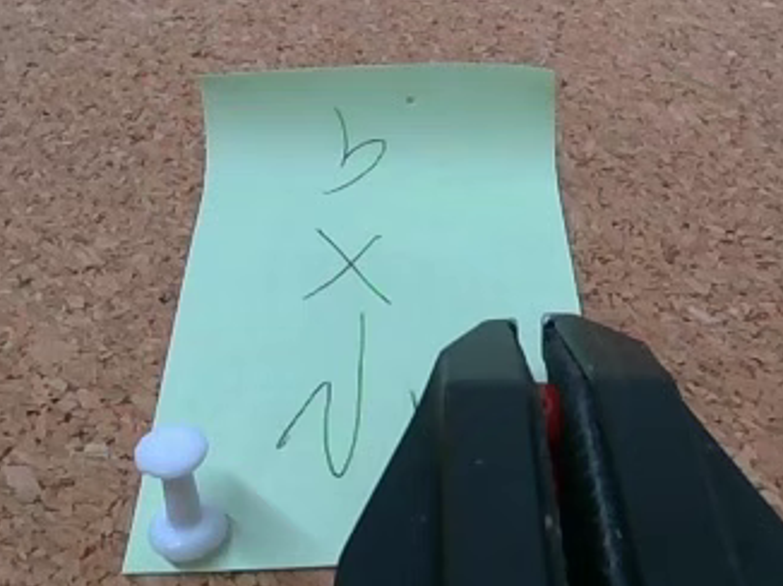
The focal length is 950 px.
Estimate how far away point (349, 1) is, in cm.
17.0
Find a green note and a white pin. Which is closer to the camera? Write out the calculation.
Green note: pixel (383, 202), depth ≈ 13.2 cm
White pin: pixel (190, 529), depth ≈ 9.4 cm
Compare the depths: 9.4 < 13.2
Closer to the camera: white pin
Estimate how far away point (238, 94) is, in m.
0.141
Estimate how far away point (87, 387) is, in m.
0.110
